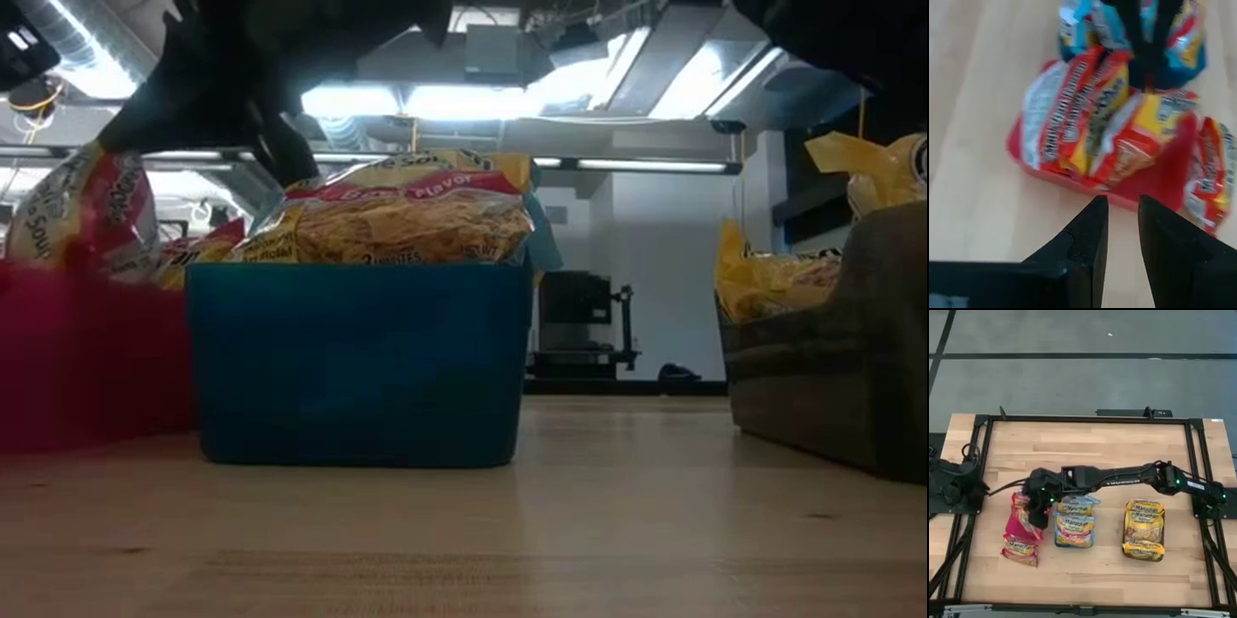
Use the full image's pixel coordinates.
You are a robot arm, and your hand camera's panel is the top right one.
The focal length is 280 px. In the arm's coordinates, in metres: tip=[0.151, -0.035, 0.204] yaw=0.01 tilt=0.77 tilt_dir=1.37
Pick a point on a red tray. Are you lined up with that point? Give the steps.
Red tray: pixel (1162, 174)
Where the gripper would land if it went straight down: (1067, 248)
Gap right in the picture: about 0.108 m
Gap up in the picture: about 0.084 m
Picture right, in the arm's axes = (cos(yaw), sin(yaw)) = (cos(0.01), sin(0.01)) = (1.000, 0.010)
Picture up, in the arm's axes = (-sin(yaw), cos(yaw)) = (-0.010, 1.000)
Move = gap right * picture right + gap up * picture up = 0.108 * (1.000, 0.010) + 0.084 * (-0.010, 1.000) = (0.107, 0.085) m
Goal = tip + move = (0.151, -0.035) + (0.107, 0.085) = (0.258, 0.050) m
Length of the move = sqrt(0.107^2 + 0.085^2) = 0.137 m
Lined up (within 0.02 m)? 0.137 >= 0.02, so no
